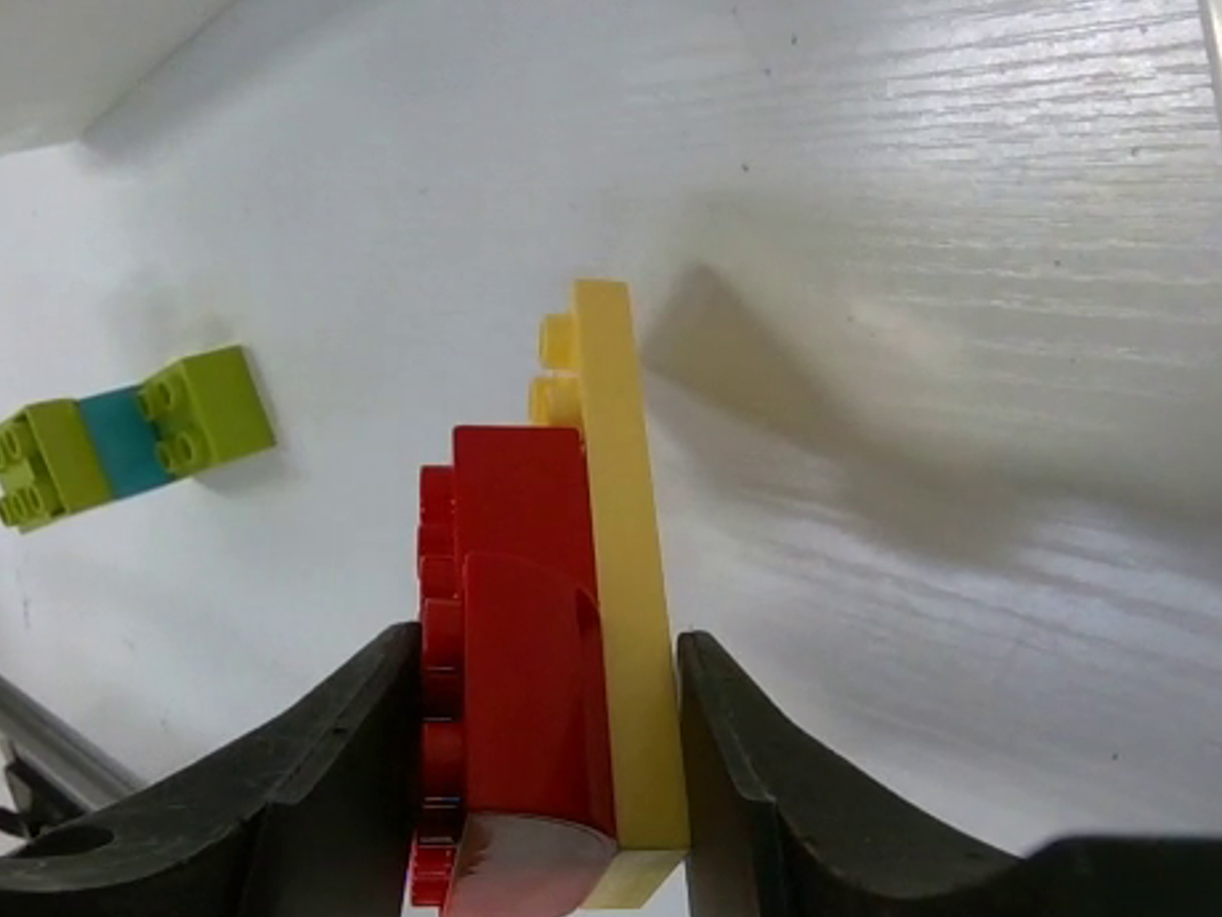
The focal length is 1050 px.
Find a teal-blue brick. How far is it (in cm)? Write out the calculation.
Pixel: (123, 439)
Opposite edges: (106, 395), (145, 491)
Size in pixels = √((145 - 106)² + (491 - 395)²) = 104 px
Physical size ≈ 3.0 cm
Depth = focal length × physical size / size in pixels = 1050 × 3.0 / 104 = 30.3 cm
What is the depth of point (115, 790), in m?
0.52
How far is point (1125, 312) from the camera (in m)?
0.14
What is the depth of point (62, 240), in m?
0.36
